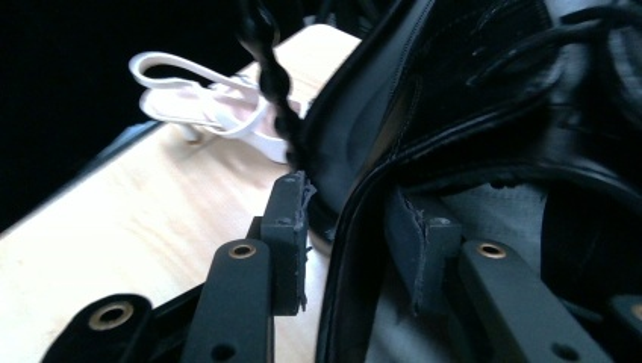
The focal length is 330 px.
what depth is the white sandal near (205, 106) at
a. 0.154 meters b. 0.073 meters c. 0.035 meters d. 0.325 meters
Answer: d. 0.325 meters
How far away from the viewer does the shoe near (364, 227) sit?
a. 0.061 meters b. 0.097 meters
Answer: b. 0.097 meters
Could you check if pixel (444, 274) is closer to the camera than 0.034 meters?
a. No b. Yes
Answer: a. No
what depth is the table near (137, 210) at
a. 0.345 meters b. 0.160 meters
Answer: a. 0.345 meters
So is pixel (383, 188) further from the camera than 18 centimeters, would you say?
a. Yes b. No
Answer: b. No
